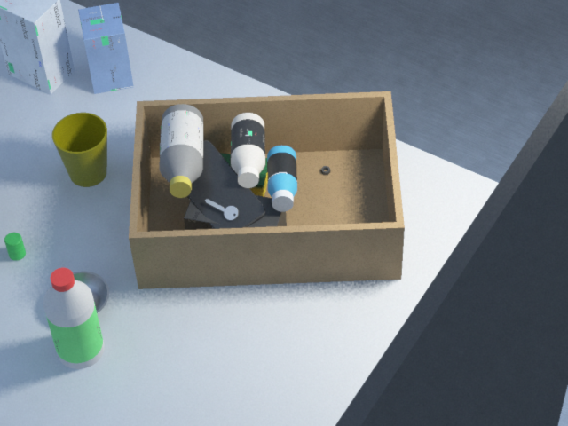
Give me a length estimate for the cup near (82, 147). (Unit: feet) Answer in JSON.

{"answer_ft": 0.4}

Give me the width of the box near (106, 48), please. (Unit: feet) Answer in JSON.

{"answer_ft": 0.2}

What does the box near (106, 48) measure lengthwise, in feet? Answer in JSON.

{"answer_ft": 0.5}

